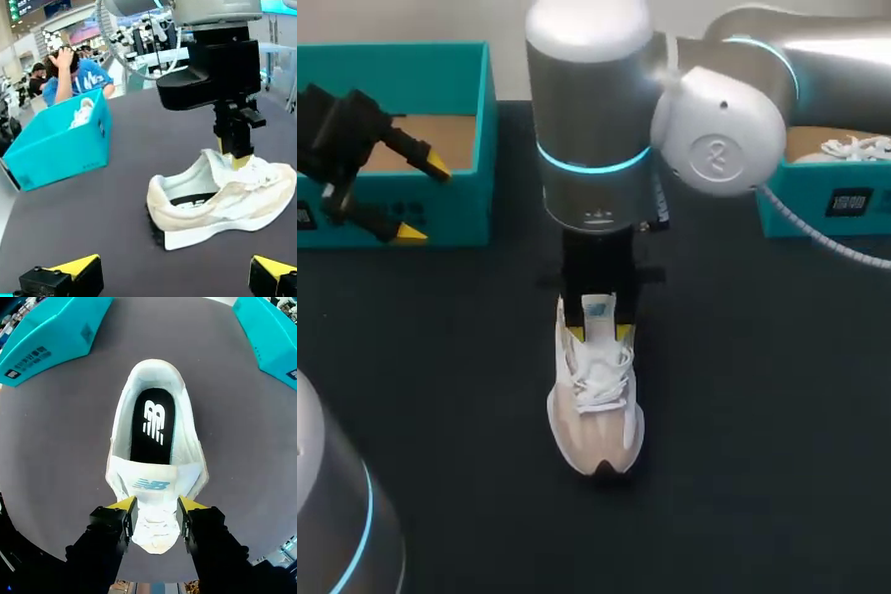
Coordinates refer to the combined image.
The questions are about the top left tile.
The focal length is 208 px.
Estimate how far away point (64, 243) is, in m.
0.374
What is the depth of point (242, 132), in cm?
24.6
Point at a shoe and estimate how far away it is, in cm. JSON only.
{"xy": [219, 201], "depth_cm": 29.2}
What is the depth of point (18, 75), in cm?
478.9
